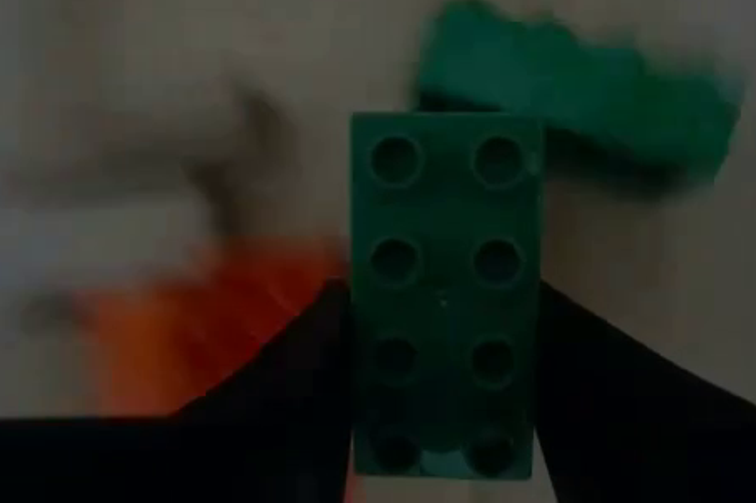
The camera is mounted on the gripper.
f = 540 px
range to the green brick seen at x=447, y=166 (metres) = 0.087
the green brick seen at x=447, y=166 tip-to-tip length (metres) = 0.060
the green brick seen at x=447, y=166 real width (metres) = 0.030
